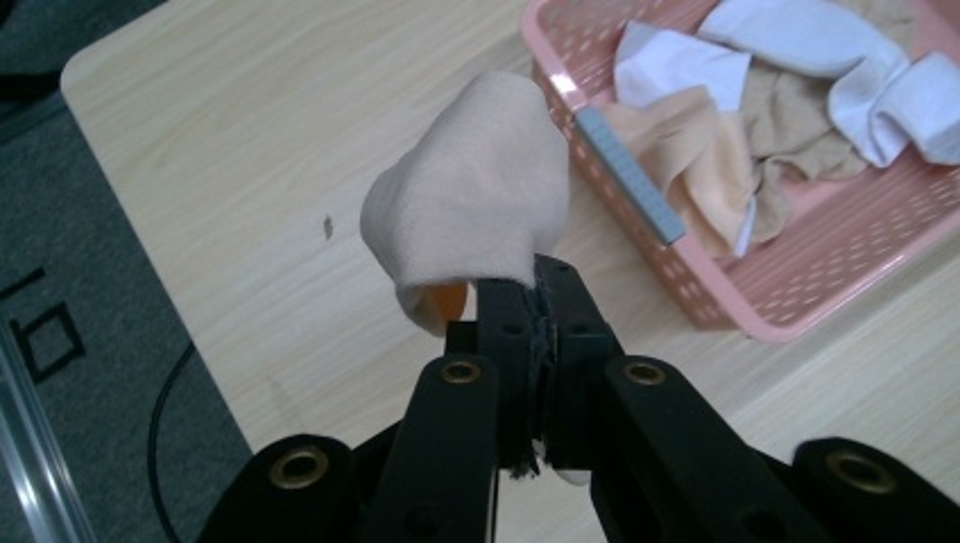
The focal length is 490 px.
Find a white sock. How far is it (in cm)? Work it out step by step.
Position in the image: (669, 62)
Edge pixels: (617, 60), (740, 88)
Size in pixels = sqrt((740 - 617)^2 + (88 - 60)^2) = 126 px
Actual size ≈ 7.9 cm
Depth = focal length * actual size / size in pixels = 490 * 7.9 / 126 = 30.7 cm
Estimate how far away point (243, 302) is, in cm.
31.5
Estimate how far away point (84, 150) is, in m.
1.013
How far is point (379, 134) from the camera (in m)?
0.335
